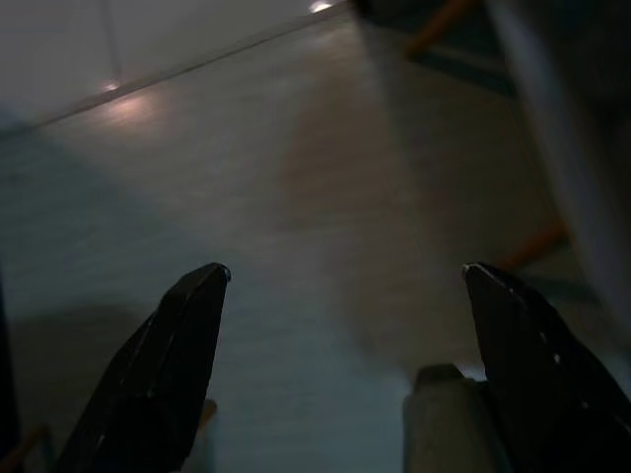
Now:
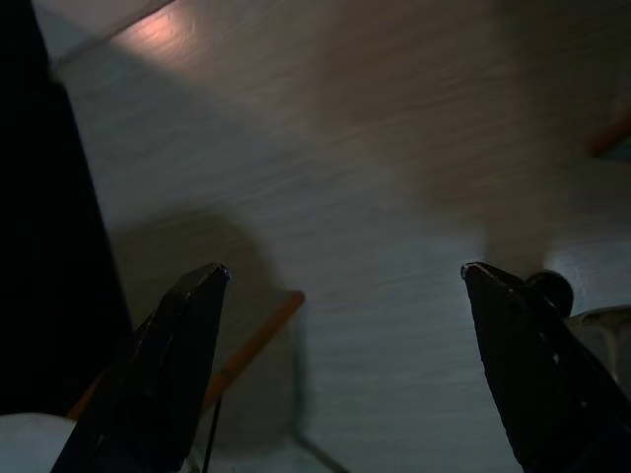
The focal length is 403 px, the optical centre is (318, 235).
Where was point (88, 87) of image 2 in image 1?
[8, 169]
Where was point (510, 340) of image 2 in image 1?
on the gripper
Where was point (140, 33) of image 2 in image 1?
[75, 124]
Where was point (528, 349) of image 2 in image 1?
on the gripper
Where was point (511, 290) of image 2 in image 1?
on the gripper
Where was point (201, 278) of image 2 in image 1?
on the gripper
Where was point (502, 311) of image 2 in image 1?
on the gripper
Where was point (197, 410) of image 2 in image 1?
on the gripper
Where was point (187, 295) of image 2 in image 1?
on the gripper
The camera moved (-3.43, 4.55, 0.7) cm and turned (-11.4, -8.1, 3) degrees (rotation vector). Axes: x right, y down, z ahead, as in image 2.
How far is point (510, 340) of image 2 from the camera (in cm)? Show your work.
Same point in image 1: it moves with the camera, so can't triangulate
Depth: about 8.5 cm
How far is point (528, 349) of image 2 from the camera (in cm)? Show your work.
Same point in image 1: it moves with the camera, so can't triangulate
Depth: about 7.7 cm
